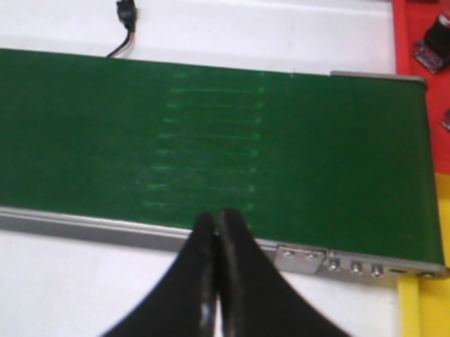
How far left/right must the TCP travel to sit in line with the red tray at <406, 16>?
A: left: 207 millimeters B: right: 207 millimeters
B: right: 207 millimeters
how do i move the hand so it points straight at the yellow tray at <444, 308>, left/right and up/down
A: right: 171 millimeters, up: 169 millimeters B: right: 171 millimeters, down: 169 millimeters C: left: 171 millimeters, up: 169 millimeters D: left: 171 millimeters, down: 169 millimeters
B: right: 171 millimeters, down: 169 millimeters
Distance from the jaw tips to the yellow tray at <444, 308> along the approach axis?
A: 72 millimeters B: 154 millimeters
B: 154 millimeters
